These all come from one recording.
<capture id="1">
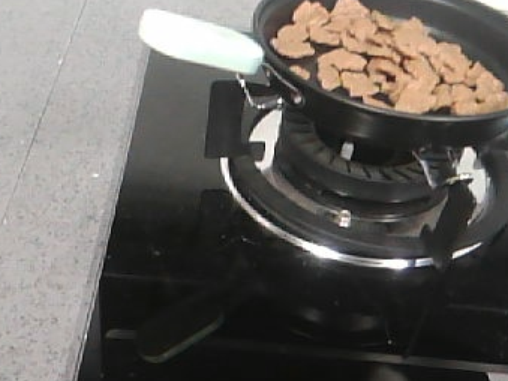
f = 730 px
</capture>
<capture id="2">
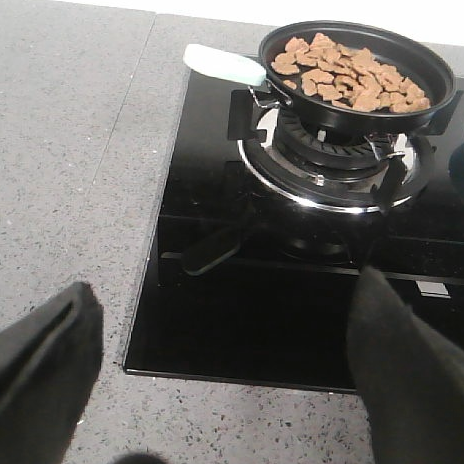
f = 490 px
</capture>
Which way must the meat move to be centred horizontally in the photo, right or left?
left
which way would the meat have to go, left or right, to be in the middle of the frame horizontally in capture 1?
left
